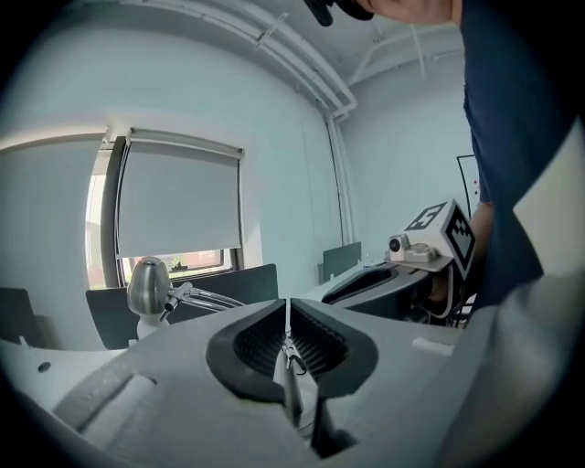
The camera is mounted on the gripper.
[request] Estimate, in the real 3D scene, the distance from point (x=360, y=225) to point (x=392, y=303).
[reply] About 166.6cm
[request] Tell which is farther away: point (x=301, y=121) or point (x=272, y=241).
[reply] Point (x=301, y=121)
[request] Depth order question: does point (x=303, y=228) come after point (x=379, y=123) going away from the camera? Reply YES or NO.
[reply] NO
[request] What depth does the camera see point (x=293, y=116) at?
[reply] About 106.9cm
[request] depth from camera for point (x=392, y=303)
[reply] About 8.7cm
